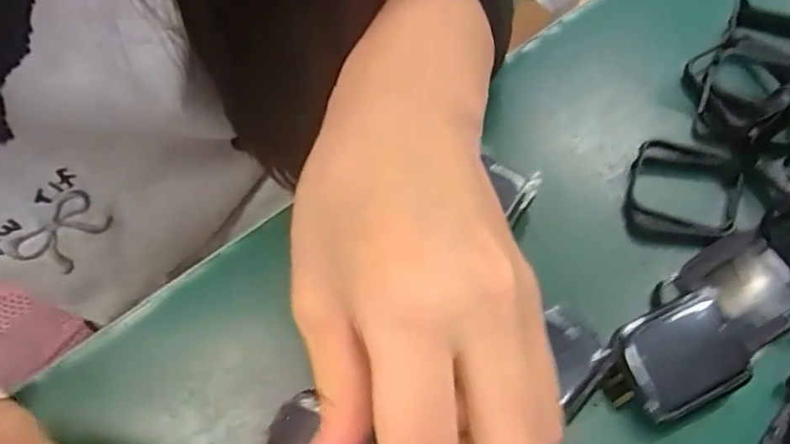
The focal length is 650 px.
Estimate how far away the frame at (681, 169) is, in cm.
26.4
